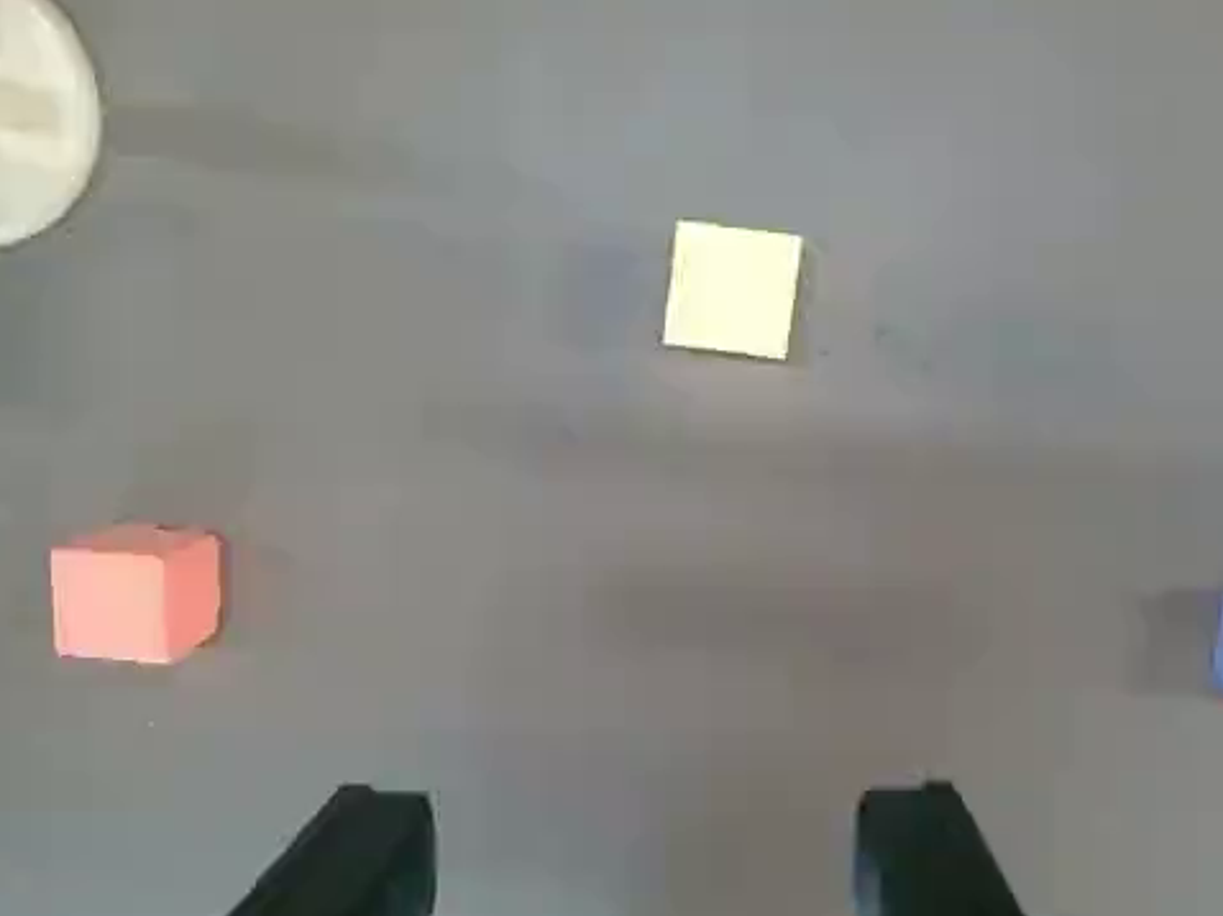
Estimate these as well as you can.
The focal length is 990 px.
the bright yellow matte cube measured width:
6.0cm.
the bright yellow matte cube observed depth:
48.6cm.
